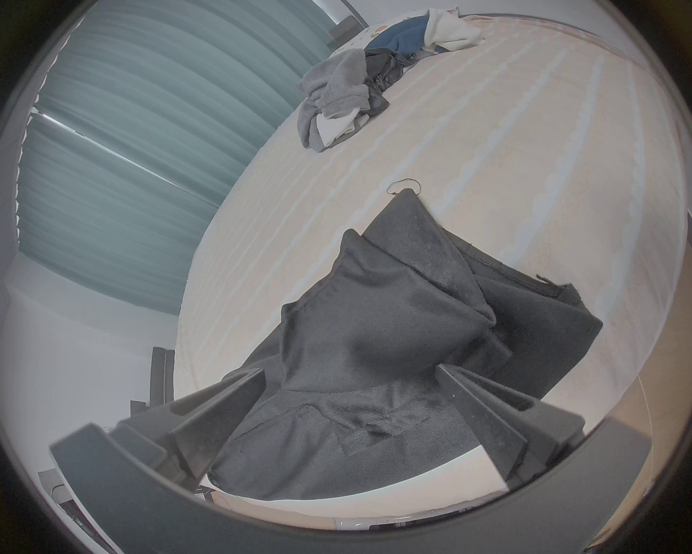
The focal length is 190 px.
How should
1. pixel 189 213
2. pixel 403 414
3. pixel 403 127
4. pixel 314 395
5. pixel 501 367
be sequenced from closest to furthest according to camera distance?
pixel 501 367, pixel 403 414, pixel 314 395, pixel 403 127, pixel 189 213

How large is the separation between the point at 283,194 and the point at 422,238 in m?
0.346

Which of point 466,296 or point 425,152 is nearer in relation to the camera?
point 466,296

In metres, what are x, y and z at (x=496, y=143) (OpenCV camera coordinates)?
(0.154, -0.136, 0.131)

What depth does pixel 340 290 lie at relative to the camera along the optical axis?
191 millimetres

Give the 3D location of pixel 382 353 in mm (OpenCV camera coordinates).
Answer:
(29, 61, 141)

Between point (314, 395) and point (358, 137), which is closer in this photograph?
point (314, 395)

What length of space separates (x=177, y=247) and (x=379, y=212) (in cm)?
194.8

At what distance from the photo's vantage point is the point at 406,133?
21.4 centimetres

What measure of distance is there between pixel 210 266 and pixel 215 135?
1.083m

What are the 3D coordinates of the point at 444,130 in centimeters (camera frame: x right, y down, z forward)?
(12.2, -18.1, 17.6)

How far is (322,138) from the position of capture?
310mm

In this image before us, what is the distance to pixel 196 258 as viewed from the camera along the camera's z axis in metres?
1.052

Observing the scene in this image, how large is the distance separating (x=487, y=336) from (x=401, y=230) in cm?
11.4

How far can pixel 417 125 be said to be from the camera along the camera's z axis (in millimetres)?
206

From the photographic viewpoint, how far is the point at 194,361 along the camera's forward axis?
48.1 cm

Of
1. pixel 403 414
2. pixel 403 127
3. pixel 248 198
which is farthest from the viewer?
pixel 248 198

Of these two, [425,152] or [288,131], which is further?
[288,131]

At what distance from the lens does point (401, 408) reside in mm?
116

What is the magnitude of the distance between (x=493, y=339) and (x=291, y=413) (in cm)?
20.7

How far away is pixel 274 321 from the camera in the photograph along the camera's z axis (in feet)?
0.821

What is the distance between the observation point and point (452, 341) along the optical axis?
0.113 m
